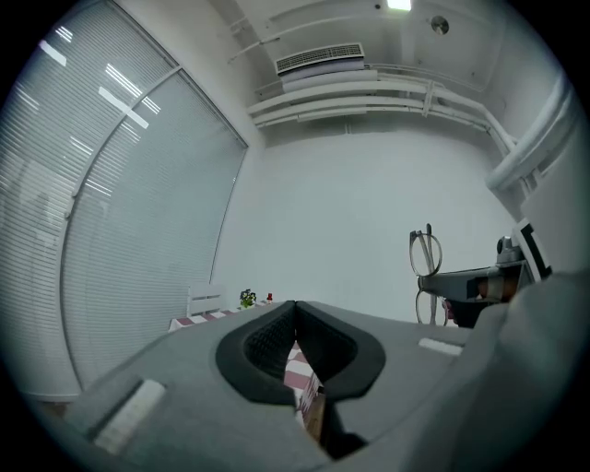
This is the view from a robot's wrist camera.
Input: Which has the larger depth value, the spot at pixel (x=219, y=123) or the spot at pixel (x=347, y=140)?
Output: the spot at pixel (x=347, y=140)
Input: Estimate the real-world distance between the spot at pixel (x=347, y=140) and the spot at pixel (x=316, y=202). I need it in cm. Write numbers in words.
Output: eighty-seven centimetres
Input: If you measured straight from the spot at pixel (x=422, y=201) to the spot at pixel (x=254, y=290) with a ruler, what would you get, in cm? Write numbers in words.
Output: one hundred seventy-two centimetres
Input: How far apart, point to point, are the spot at pixel (x=219, y=123) and the spot at pixel (x=400, y=124), in cm? Write numbers in words.
Output: two hundred three centimetres
Input: Camera-to-spot at pixel (x=316, y=202) range, in cm? Write numbers in words.
Output: one hundred twenty-six centimetres
